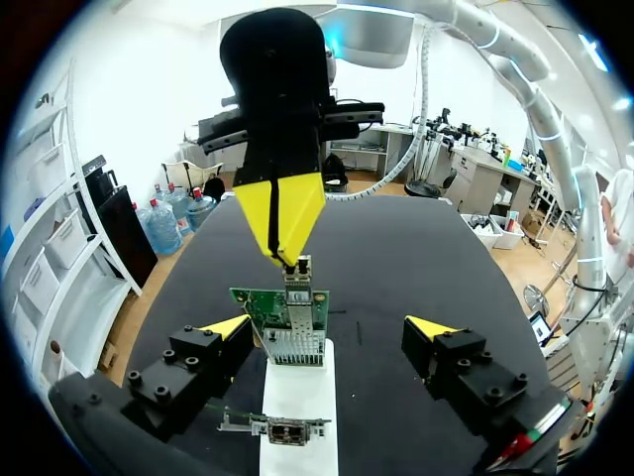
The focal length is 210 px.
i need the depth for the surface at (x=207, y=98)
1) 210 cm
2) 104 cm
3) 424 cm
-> 1
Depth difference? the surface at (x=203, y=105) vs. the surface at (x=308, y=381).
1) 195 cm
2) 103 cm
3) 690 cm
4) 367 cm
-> 1
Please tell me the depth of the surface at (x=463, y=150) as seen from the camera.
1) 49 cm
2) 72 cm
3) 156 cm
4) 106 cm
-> 3
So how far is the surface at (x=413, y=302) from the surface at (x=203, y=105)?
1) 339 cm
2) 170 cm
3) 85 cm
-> 1
